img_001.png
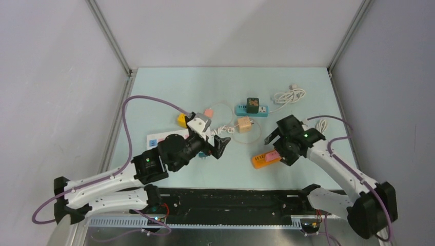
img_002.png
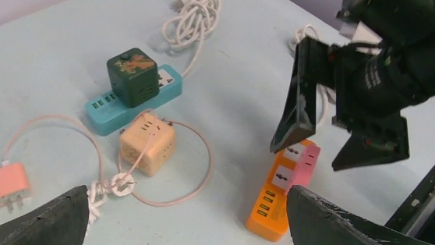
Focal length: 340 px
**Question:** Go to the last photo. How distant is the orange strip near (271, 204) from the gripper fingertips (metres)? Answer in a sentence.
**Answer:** The distance separating the orange strip near (271, 204) from the fingertips is 0.31 metres.

